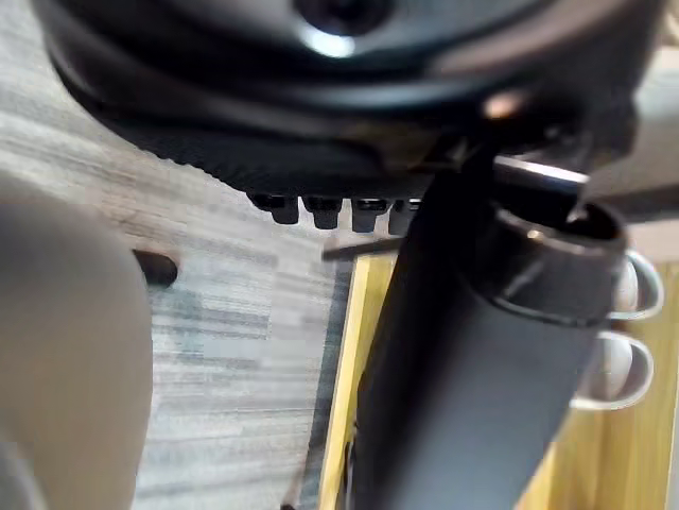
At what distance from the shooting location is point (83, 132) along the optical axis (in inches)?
18.98

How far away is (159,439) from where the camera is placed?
542 mm

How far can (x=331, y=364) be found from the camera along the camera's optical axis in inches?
29.01

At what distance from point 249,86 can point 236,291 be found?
61.4 centimetres

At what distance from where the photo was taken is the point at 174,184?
0.553m

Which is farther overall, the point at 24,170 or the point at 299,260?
the point at 299,260

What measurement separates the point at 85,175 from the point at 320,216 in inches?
22.09

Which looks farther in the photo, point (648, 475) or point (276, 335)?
point (276, 335)

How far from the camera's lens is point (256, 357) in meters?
0.637

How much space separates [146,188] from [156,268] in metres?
0.135

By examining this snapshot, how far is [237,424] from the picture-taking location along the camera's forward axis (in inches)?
24.24

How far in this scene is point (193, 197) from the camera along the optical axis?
570 mm

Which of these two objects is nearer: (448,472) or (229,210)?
(448,472)

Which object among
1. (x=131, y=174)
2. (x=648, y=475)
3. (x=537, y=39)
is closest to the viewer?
(x=537, y=39)

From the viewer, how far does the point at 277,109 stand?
0.044m

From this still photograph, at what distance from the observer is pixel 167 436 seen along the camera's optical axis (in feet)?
1.800

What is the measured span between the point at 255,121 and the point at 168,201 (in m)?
0.596

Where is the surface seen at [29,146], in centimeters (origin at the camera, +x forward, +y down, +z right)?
(44.8, -18.1, -46.5)

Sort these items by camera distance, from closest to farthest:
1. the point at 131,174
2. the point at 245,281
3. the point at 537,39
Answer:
1. the point at 537,39
2. the point at 131,174
3. the point at 245,281

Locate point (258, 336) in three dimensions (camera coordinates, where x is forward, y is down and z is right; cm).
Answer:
(64.0, 13.2, -18.9)

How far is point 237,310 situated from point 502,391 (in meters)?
0.625

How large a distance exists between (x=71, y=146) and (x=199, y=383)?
432 millimetres

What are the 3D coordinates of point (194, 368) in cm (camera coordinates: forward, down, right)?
(57.3, 17.5, -28.4)
